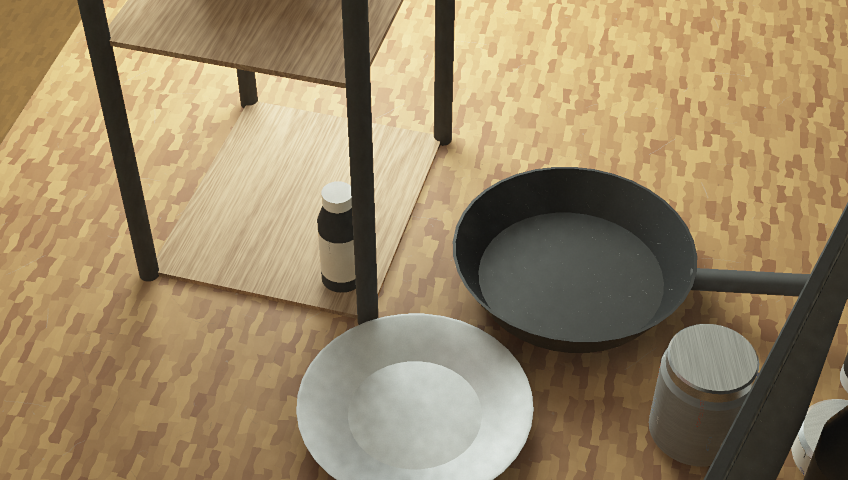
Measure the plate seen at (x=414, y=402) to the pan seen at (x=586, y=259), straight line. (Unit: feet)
0.8 feet.
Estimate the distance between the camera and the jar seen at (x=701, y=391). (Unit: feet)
3.5 feet.
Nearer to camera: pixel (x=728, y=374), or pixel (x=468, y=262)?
Pixel (x=728, y=374).
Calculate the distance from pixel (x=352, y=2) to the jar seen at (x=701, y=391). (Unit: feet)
1.4 feet.
